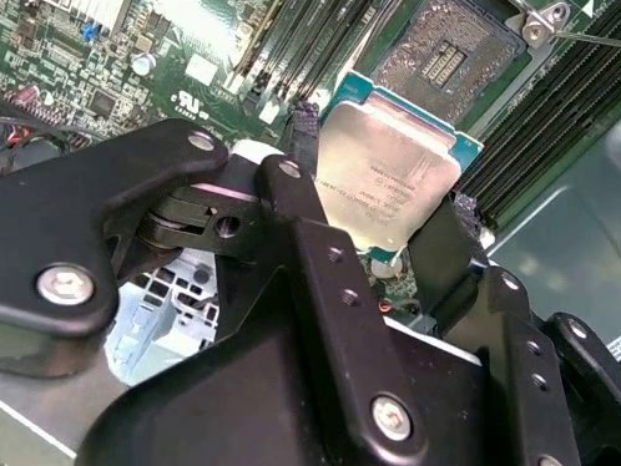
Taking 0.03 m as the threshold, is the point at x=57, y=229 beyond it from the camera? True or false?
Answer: True
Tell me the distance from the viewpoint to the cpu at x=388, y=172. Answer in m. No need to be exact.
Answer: Approx. 0.14 m
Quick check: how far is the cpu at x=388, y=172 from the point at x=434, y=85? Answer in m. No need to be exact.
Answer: Approx. 0.11 m
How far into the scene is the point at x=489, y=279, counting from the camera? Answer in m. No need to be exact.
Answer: Approx. 0.12 m
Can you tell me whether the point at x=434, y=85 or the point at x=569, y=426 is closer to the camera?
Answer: The point at x=569, y=426
